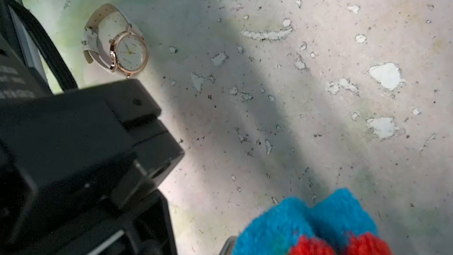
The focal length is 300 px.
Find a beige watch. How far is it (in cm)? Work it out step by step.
Pixel: (122, 57)
Edge pixels: (88, 20), (138, 72)
Apparent span = √((138 − 88)² + (72 − 20)²) = 72 px
Actual span ≈ 6.5 cm
Distance = focal length × actual span / apparent span = 300 × 6.5 / 72 = 27.1 cm
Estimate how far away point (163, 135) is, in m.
0.10
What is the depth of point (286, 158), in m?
0.22
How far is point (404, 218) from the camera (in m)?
0.20
